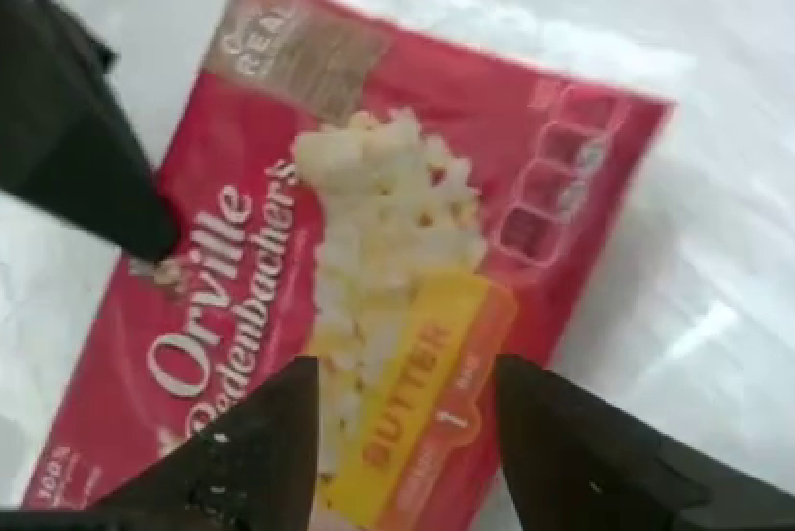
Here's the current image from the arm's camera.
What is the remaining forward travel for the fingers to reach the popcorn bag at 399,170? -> 0.042 meters
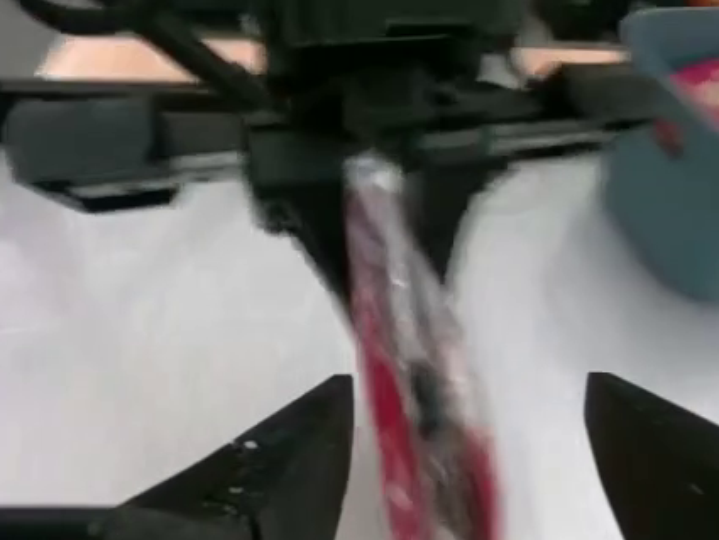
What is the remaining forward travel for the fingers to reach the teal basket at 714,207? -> 0.209 meters
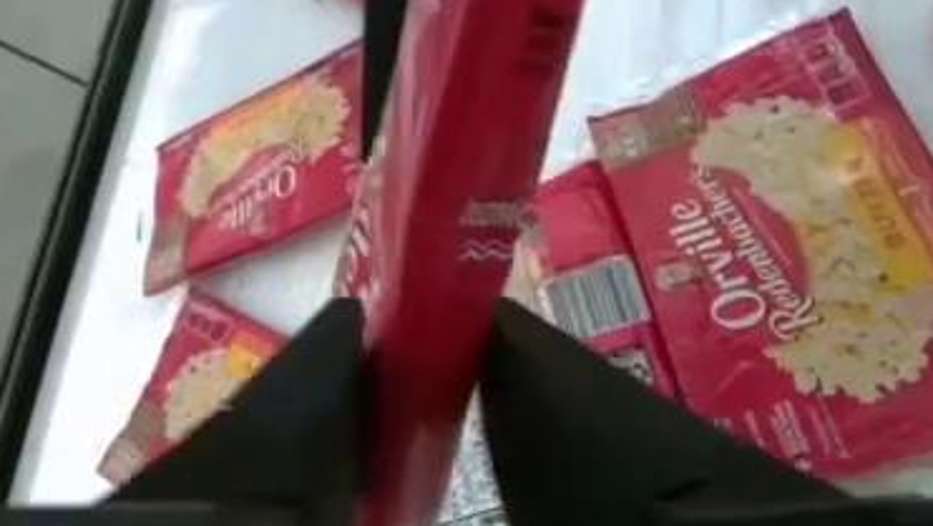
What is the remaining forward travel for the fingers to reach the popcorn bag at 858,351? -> 0.129 meters
